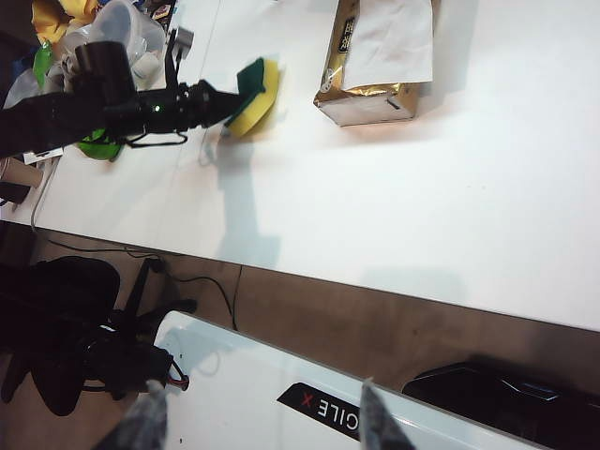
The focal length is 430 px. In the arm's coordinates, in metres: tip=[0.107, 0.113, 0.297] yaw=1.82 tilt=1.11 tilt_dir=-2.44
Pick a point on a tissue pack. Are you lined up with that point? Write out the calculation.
Tissue pack: pixel (373, 102)
Going straight down, the gripper lands at: (564, 400)
Error right in the image ~ -0.105 m
Error up in the image ~ 0.267 m
Image right, in the arm's axes = (cos(yaw), sin(yaw)) = (cos(1.82), sin(1.82)) = (-0.247, 0.969)
Image up, in the arm's axes = (-sin(yaw), cos(yaw)) = (-0.969, -0.247)
Move = error right * image right + error up * image up = -0.105 * (-0.247, 0.969) + 0.267 * (-0.969, -0.247) = (-0.233, -0.168) m
New position = tip + move = (0.107, 0.113) + (-0.233, -0.168) = (-0.126, -0.055) m
Distance to move = sqrt((-0.233)**2 + (-0.168)**2) = 0.287 m
Lined up (within 0.02 m)? 0.287 >= 0.02, so no
